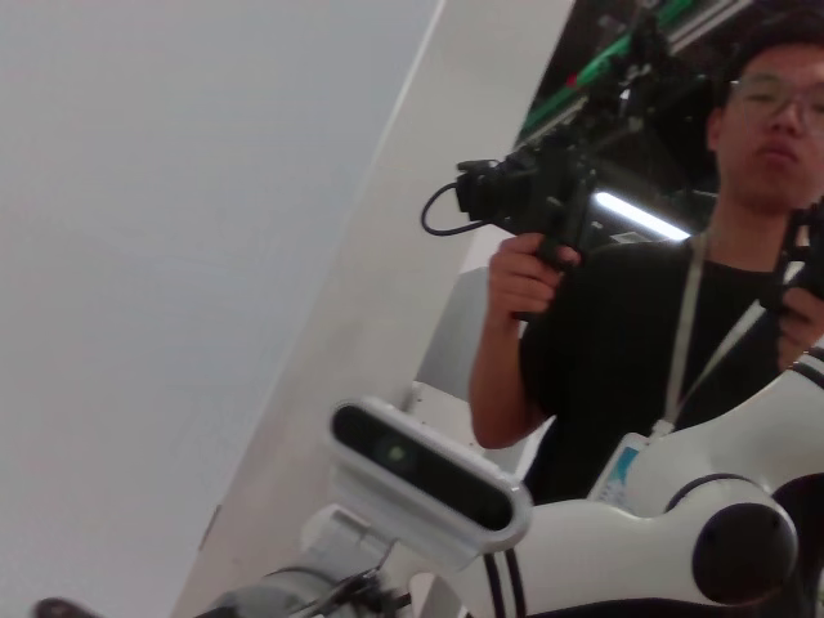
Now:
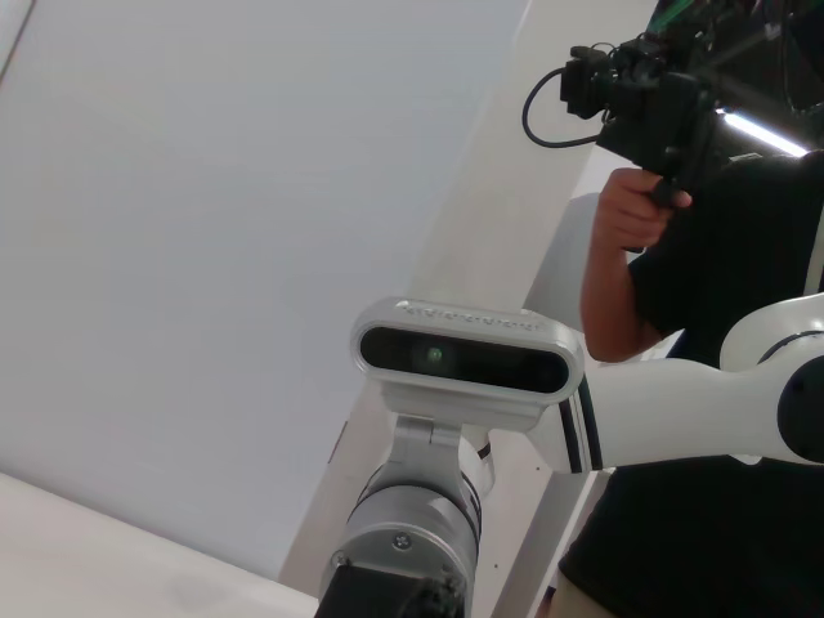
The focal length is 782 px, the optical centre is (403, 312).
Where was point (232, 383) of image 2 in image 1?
[95, 466]
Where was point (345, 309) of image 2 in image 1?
[221, 386]
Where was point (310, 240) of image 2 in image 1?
[185, 315]
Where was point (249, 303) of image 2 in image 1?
[116, 380]
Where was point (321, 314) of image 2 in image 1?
[194, 392]
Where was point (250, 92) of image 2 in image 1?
[124, 164]
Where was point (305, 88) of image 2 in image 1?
[183, 162]
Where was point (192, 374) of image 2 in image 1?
[51, 457]
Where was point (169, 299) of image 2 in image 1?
[28, 377]
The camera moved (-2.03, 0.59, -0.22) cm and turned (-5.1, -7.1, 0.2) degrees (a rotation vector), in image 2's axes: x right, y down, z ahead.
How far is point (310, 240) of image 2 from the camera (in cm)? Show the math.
In image 1: (185, 315)
Lens distortion: small
Without the rotation = (185, 315) rotated by (5.1, 7.1, -0.2) degrees = (286, 247)
Parallax in x = 286 - 310 = -24 px
Pixels from centre = 286 - 403 = -117 px
Depth = (focal length * move right - pixels from centre * move ahead) / parallax = (782 * (-2.03) - (-117) * (-0.22)) / (-24) = (-1587.46 - 25.74) / (-24) = -1613.2 / (-24) = 67.2 cm
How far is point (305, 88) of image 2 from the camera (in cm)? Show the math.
In image 1: (183, 162)
Lens distortion: small
Without the rotation = (183, 162) rotated by (5.1, 7.1, -0.2) degrees = (281, 94)
Parallax in x = 281 - 305 = -24 px
Pixels from centre = 281 - 403 = -122 px
Depth = (focal length * move right - pixels from centre * move ahead) / parallax = (782 * (-2.03) - (-122) * (-0.22)) / (-24) = (-1587.46 - 26.84) / (-24) = -1614.3 / (-24) = 67.3 cm
